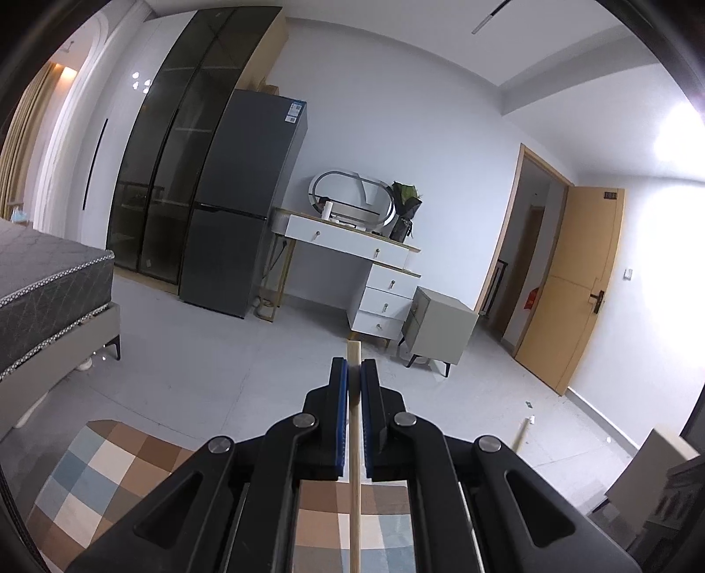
Operator: What's the z-distance of the spot at pixel (512, 134) from the camera (m)? Digits only.
Robot: 1.92
Operator: Between the spot at pixel (355, 79) and the spot at pixel (185, 196), which is at greater depth?
Robot: spot at pixel (355, 79)
Operator: What is the distance between the camera and the spot at pixel (261, 328) (m)? Digits only.
Robot: 1.62
